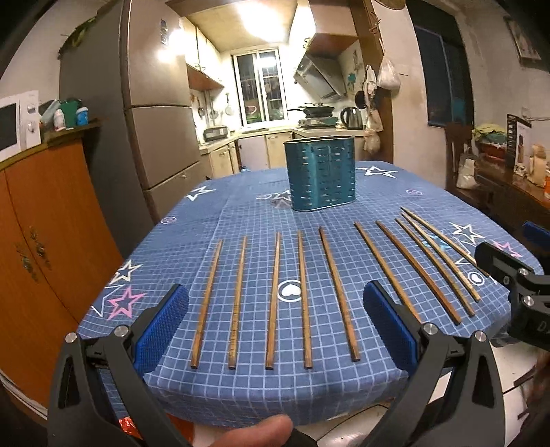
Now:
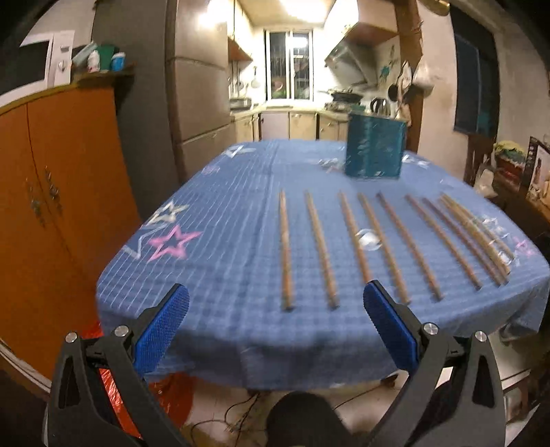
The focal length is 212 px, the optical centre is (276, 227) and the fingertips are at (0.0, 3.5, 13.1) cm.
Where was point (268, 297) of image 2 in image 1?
[180, 357]
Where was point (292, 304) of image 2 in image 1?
[195, 364]
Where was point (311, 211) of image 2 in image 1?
[240, 263]
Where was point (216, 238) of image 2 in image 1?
[155, 298]
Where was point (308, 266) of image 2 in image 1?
[219, 326]
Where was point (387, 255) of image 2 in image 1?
[304, 308]
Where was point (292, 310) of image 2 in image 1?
[196, 369]
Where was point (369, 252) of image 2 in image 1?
[287, 305]
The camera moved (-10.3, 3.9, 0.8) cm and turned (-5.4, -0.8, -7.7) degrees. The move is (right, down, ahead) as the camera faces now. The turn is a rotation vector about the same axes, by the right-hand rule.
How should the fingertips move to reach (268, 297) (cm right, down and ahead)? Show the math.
Same point in image 1: (180, 357)
Lens distortion: too large to triangulate
Depth ~ 17.6 cm
Right of the camera ~ -0.7 cm
Down from the camera ~ 6.1 cm
Offset = (right, down, depth) - fingertips = (-0.7, 6.1, 17.6) - (0.0, 3.5, 13.1) = (-0.7, 2.6, 4.5) cm
Between the fingers? no
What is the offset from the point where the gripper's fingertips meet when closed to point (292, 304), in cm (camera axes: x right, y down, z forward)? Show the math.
Same point in image 1: (195, 364)
Lens distortion: too large to triangulate
Depth ~ 17.0 cm
Right of the camera ~ 1.4 cm
Down from the camera ~ 6.5 cm
Offset = (right, down, depth) - fingertips = (1.4, 6.5, 17.0) - (0.0, 3.5, 13.1) = (1.4, 3.0, 3.9) cm
Between the fingers? no
